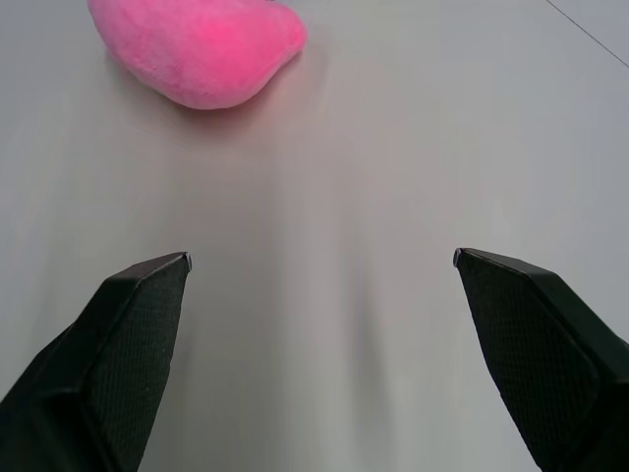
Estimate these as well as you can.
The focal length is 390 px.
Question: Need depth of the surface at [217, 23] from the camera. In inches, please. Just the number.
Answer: 6.5

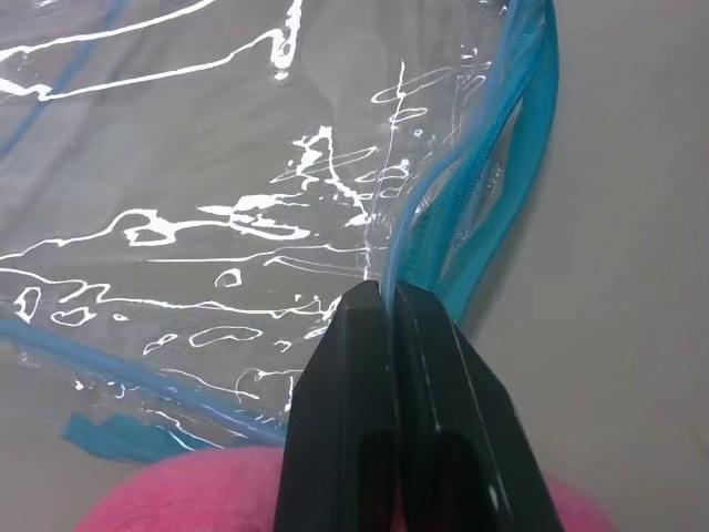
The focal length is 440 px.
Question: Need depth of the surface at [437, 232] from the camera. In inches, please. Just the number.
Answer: 4.6

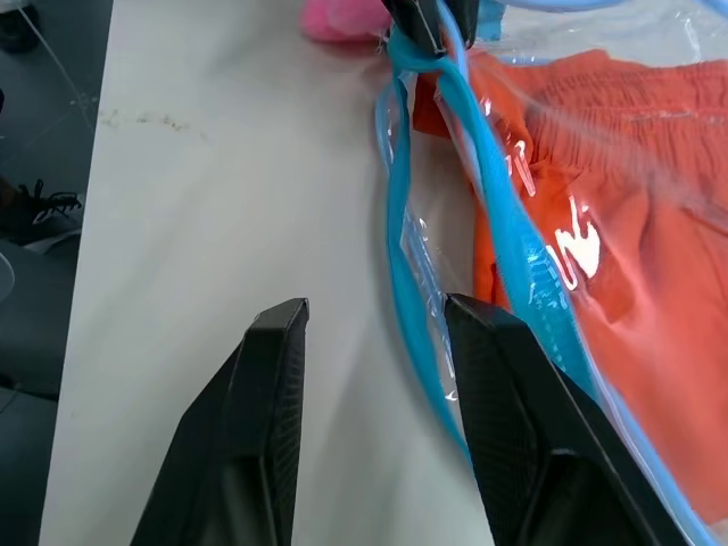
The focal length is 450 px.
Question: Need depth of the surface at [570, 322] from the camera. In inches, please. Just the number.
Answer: 4.4

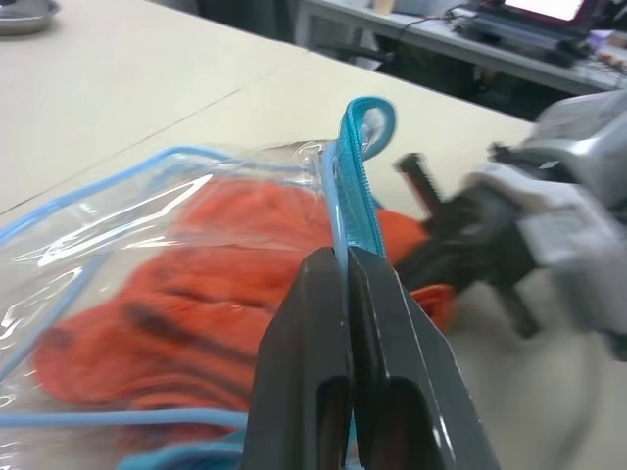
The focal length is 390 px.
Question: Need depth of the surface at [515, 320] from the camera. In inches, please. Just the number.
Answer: 7.8

